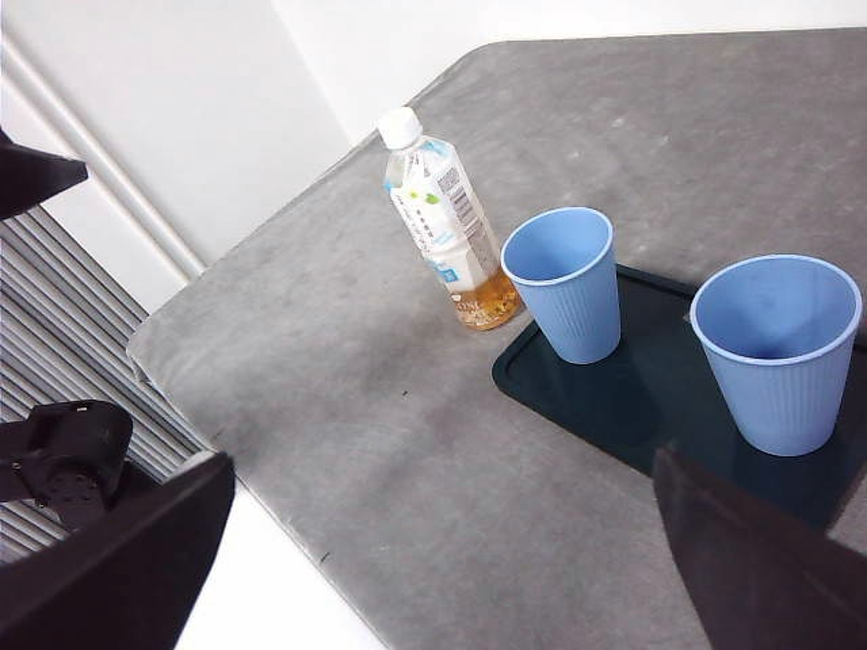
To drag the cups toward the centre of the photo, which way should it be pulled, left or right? left
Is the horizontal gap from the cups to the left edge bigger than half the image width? yes
